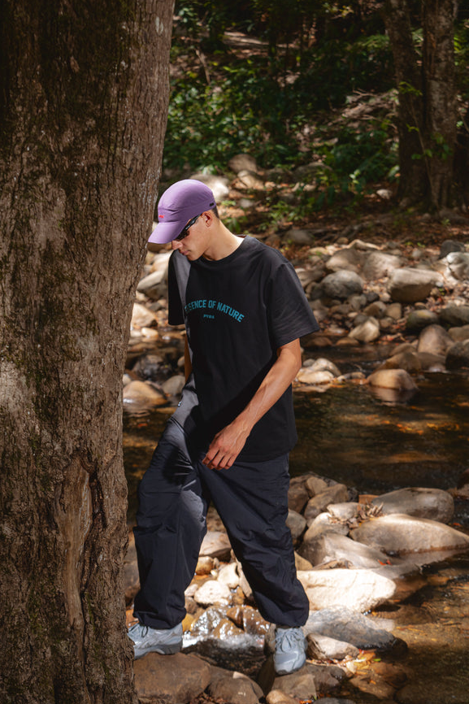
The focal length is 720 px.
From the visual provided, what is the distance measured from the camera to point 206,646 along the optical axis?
11.7 feet

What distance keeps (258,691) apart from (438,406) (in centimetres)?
477

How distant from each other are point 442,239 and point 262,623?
338 inches

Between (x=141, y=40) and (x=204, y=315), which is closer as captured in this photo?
(x=141, y=40)

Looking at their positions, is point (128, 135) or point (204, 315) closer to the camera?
point (128, 135)

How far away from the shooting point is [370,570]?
13.3 ft

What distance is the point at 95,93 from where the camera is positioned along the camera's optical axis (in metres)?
1.54

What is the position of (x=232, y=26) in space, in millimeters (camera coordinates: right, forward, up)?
(-66, 19861, 8981)

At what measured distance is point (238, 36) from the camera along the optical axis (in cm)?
2044

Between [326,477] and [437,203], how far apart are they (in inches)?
299

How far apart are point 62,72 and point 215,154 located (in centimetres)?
1468

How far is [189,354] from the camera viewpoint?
10.1ft

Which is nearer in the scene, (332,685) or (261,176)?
(332,685)

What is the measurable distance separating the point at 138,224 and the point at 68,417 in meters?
0.48

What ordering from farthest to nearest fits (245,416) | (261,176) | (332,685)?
1. (261,176)
2. (332,685)
3. (245,416)

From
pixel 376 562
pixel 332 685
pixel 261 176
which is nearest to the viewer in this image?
pixel 332 685

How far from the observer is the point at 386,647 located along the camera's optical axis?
11.2ft

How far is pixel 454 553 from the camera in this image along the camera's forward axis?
445cm

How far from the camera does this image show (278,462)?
2948mm

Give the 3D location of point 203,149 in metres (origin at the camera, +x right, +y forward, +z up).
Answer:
(-0.67, 15.64, 4.40)

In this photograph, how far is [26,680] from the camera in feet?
5.56

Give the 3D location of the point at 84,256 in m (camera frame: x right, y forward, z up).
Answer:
(-0.34, 1.62, 0.22)

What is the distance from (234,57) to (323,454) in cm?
1495
